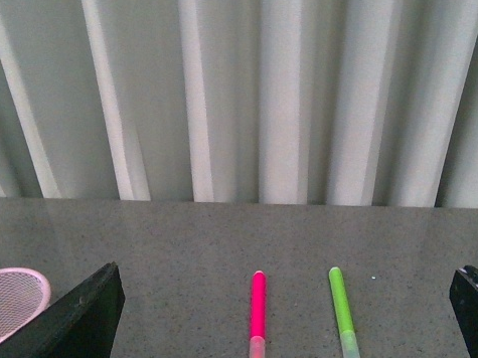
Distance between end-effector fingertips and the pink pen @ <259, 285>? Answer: 378 millimetres.
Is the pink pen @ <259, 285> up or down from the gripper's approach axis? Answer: Down.
